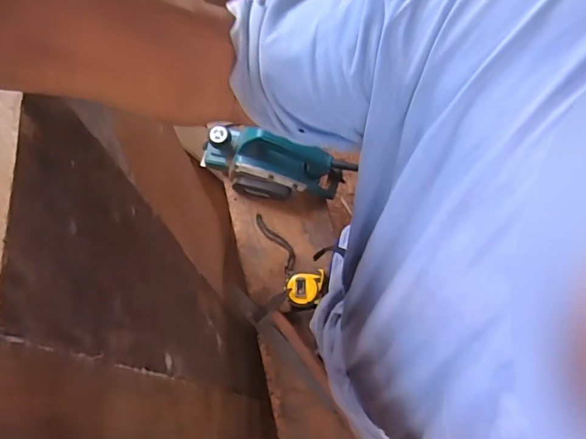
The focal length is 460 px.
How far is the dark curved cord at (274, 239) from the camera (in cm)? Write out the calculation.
Edge pixels: (257, 213), (292, 274)
Physical span ≈ 13.3 cm
Span in pixels = √((292 - 257)² + (274 - 213)²) = 70 px
Depth = focal length · physical span / span in pixels = 460 · 13.3 / 70 = 87.4 cm
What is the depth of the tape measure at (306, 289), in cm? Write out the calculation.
Edge pixels: (285, 287), (327, 287)
Physical span ≈ 7.6 cm
Span in pixels = 327 - 285 = 42 px
Depth = focal length · physical span / span in pixels = 460 · 7.6 / 42 = 83.2 cm
